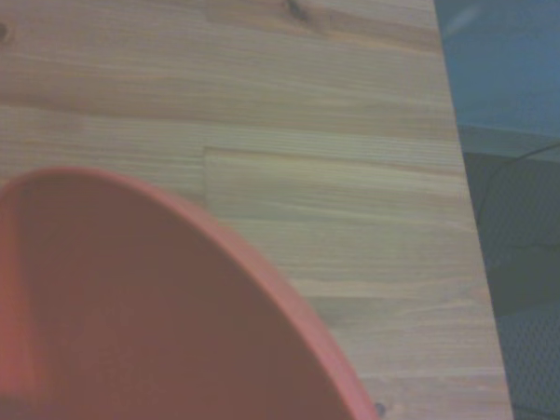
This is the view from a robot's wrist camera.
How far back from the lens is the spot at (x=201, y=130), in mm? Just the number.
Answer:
347
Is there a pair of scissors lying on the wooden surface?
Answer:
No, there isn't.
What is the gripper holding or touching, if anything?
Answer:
Can't tell; no gripper is clearly visible.
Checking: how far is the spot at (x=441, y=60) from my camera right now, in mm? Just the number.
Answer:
427
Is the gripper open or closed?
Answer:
The gripper's fingers can't be seen in this photo, so there's no way to tell.
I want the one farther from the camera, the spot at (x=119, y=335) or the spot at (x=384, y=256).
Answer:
spot at (x=384, y=256)
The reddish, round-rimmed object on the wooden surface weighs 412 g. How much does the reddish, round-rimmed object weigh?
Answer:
The reddish, round-rimmed object weighs 412 g.
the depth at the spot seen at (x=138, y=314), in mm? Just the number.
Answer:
206
